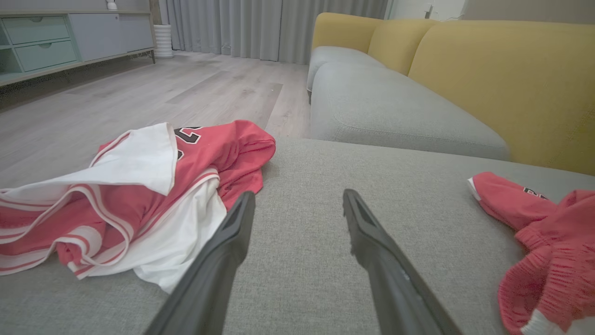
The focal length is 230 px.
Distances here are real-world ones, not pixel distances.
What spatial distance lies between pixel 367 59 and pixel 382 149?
5.618ft

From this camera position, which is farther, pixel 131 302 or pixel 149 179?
pixel 149 179

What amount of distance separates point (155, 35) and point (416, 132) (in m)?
3.14

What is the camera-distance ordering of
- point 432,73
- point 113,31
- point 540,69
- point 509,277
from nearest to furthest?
point 509,277
point 540,69
point 432,73
point 113,31

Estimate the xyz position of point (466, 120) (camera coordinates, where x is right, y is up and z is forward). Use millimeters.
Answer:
(537, 183, 708)

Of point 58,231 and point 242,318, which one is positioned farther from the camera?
point 58,231

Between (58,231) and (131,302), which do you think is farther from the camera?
(58,231)

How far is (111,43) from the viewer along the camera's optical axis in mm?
1843

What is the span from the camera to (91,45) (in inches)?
65.56

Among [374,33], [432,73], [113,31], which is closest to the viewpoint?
[432,73]

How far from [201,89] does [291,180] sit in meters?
1.87

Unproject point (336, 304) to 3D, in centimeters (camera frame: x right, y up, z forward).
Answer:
(3.1, -10.0, 17.7)

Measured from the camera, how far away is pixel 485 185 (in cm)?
27.0

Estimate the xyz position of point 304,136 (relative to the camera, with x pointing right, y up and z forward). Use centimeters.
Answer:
(4.3, 24.3, 133.2)

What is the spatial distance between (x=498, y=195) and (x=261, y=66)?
3.14 m

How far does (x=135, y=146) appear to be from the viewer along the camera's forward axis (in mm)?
249

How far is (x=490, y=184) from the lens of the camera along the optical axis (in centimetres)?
26.8

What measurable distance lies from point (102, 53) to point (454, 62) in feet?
8.17

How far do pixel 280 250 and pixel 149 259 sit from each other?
108 millimetres

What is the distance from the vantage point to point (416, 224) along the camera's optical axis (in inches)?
9.90

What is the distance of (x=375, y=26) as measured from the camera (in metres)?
2.36

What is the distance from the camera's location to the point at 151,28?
7.666ft

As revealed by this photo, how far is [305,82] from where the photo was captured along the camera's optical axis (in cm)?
245.5
